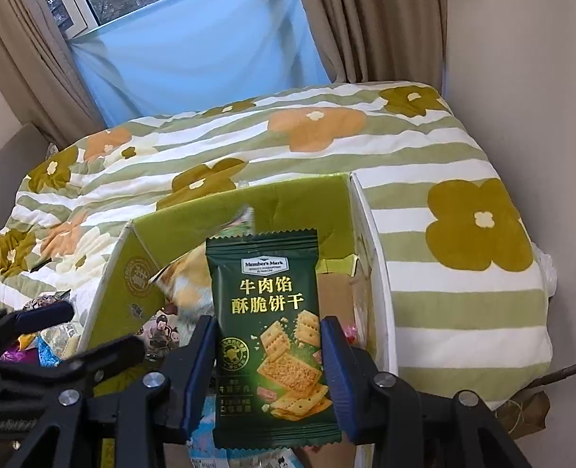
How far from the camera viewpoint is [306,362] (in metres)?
0.110

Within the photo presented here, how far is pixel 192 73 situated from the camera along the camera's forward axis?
4.154 ft

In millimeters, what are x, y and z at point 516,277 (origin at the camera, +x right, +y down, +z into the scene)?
(453, 76, 437)

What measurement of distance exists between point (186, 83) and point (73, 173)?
2.377 feet

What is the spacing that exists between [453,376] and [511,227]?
1.136 ft

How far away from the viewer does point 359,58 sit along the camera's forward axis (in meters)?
1.057

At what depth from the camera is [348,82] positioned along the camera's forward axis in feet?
3.800

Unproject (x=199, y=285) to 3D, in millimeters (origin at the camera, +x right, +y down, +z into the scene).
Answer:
(-65, 37, 203)

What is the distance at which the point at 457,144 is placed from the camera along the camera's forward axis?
2.248 feet

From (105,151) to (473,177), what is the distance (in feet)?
4.585

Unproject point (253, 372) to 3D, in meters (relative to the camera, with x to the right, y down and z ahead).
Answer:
(-0.014, 0.056, 0.108)

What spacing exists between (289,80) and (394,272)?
1164 millimetres

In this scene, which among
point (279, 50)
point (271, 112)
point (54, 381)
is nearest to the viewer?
point (54, 381)

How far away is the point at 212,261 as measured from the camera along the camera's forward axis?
0.423ft

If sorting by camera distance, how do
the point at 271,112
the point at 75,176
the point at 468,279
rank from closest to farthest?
the point at 468,279 < the point at 271,112 < the point at 75,176

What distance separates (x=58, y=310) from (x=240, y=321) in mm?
174

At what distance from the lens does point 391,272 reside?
1.735ft

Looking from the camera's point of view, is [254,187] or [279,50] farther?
[279,50]

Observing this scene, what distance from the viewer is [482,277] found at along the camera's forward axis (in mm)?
462

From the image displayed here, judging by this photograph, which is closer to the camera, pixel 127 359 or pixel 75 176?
pixel 127 359

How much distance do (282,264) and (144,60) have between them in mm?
1574

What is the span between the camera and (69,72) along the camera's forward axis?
1.020 m

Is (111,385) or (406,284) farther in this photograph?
(406,284)
